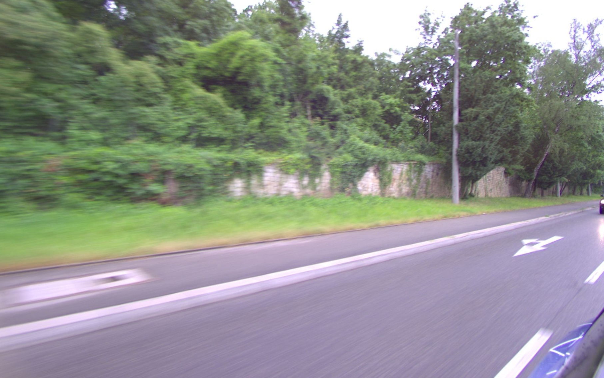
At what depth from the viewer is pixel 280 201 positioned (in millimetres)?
14305

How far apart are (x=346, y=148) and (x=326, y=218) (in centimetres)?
855

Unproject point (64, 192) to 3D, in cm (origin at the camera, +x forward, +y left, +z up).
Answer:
(917, 667, -9)

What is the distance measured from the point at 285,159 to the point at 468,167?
13728 mm

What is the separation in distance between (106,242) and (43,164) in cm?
438

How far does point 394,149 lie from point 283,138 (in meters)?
7.86

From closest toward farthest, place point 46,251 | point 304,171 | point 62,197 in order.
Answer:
1. point 46,251
2. point 62,197
3. point 304,171

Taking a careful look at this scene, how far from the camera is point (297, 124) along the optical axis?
18.9 m

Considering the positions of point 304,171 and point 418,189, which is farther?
point 418,189

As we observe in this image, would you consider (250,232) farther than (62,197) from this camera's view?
No

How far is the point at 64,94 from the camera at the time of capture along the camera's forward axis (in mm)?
10578

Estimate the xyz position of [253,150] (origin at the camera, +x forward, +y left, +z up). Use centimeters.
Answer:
(1703, 249, 190)

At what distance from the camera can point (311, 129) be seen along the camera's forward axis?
18.2m

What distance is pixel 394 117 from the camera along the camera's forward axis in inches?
1069

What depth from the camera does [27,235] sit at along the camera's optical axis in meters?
6.61

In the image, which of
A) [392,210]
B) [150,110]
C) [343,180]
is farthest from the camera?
[343,180]

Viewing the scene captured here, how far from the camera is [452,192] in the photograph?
2661cm

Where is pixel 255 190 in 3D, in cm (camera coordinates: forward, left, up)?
(1397, 196, -7)

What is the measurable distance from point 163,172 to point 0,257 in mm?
6159

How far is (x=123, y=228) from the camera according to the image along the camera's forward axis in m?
7.93

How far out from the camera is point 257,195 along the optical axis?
1390cm

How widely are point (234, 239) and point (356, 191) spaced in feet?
37.1
